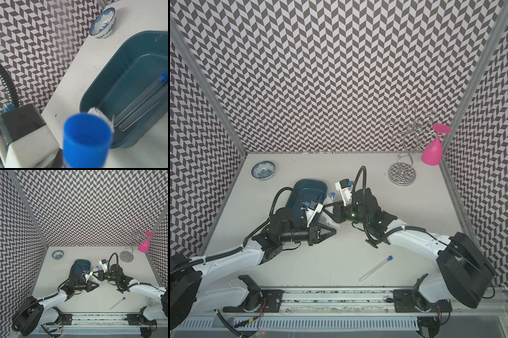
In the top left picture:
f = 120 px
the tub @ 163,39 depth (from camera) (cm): 27
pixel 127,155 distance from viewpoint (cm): 25
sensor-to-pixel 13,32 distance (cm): 46
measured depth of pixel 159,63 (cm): 31
